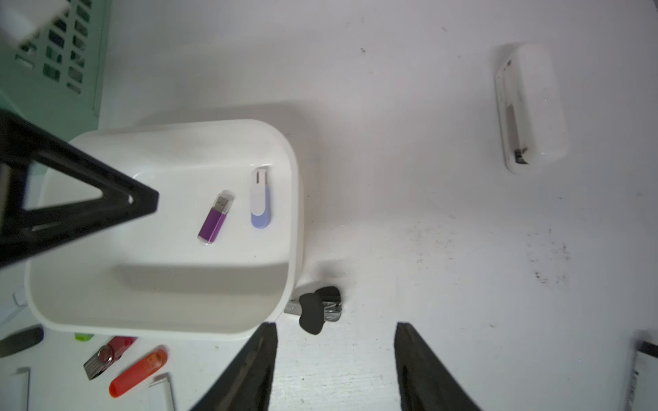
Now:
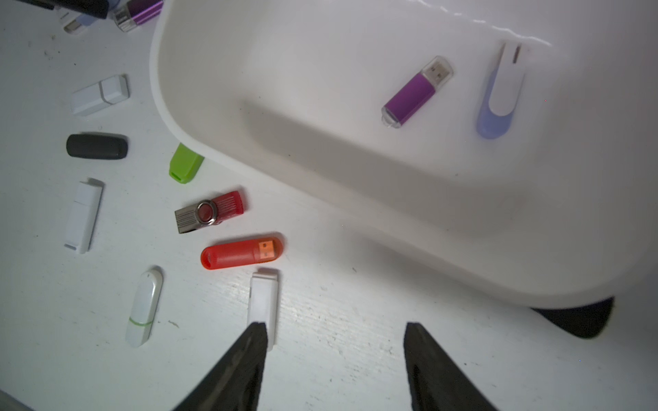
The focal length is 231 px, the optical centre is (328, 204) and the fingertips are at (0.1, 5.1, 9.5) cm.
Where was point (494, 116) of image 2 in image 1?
[257, 216]
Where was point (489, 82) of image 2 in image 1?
[250, 197]
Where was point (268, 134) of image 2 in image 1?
[137, 280]
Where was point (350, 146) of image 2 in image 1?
[188, 267]
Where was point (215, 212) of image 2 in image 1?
[111, 352]
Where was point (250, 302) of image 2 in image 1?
[151, 408]
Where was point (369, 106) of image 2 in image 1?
[191, 237]
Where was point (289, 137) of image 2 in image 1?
[150, 276]
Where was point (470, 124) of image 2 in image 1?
[251, 224]
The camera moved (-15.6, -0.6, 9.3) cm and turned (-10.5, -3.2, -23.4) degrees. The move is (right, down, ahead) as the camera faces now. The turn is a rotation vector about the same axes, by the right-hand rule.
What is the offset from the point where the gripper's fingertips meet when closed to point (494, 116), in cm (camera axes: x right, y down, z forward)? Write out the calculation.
Same point in image 1: (257, 216)
Lens distortion: small
Corrected for the turn = (257, 216) rotated by (10.5, 3.2, 23.4) degrees = (279, 148)
Disparity in x = 279 - 494 = -215 px
Pixels from centre = 279 - 328 = -49 px
Depth = (focal length * move right - pixels from centre * move ahead) / disparity = (231 * (-15.6) - (-49) * 9.3) / (-215) = (-3603.6 - (-455.7)) / (-215) = -3147.9 / (-215) = 14.6 cm
Right of the camera ~ 10.5 cm
Down from the camera ~ -5.2 cm
Offset = (right, down, depth) - fingertips = (10.5, -5.2, 14.6) - (0.1, 5.1, 9.5) = (10.4, -10.3, 5.1) cm
Between the fingers? no
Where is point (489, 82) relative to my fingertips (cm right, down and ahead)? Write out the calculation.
Same point in image 1: (250, 197)
Lens distortion: small
Corrected for the turn = (250, 197) rotated by (10.5, 3.2, 23.4) degrees = (279, 127)
Disparity in x = 279 - 489 = -210 px
Pixels from centre = 279 - 328 = -49 px
Depth = (focal length * move right - pixels from centre * move ahead) / disparity = (231 * (-15.6) - (-49) * 9.3) / (-210) = (-3603.6 - (-455.7)) / (-210) = -3147.9 / (-210) = 15.0 cm
Right of the camera ~ 10.5 cm
Down from the camera ~ -7.4 cm
Offset = (right, down, depth) - fingertips = (10.5, -7.4, 15.0) - (0.1, 5.1, 9.5) = (10.4, -12.5, 5.5) cm
Between the fingers? no
